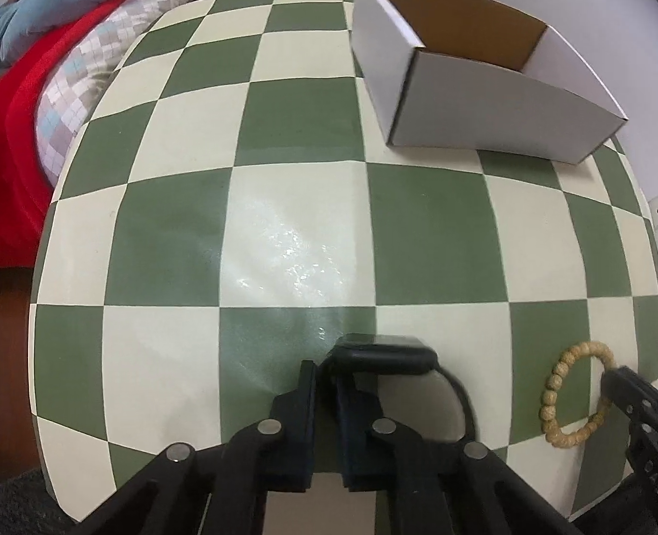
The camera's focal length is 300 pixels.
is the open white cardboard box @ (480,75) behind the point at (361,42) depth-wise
Nope.

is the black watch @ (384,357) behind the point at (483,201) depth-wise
Nope.

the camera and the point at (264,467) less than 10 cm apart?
Yep.

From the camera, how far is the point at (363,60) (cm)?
17.4 cm.

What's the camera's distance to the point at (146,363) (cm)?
12.9 cm.

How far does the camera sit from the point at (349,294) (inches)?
5.6 in.

